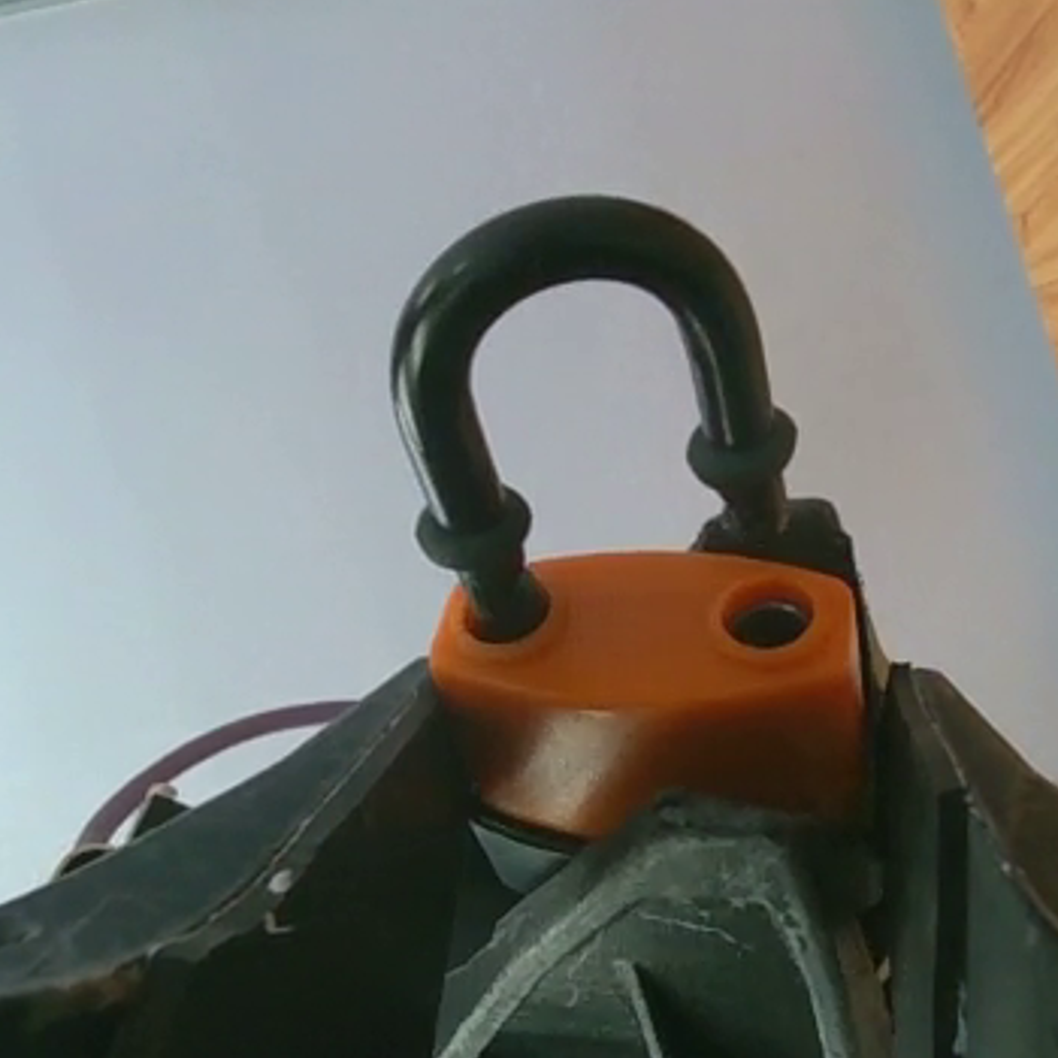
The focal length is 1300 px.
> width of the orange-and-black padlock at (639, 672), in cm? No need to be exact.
~4 centimetres
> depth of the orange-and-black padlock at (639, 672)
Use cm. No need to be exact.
~12 centimetres
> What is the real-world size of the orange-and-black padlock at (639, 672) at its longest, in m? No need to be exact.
~0.06 metres
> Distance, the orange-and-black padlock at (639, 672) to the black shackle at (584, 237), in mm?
~41 millimetres
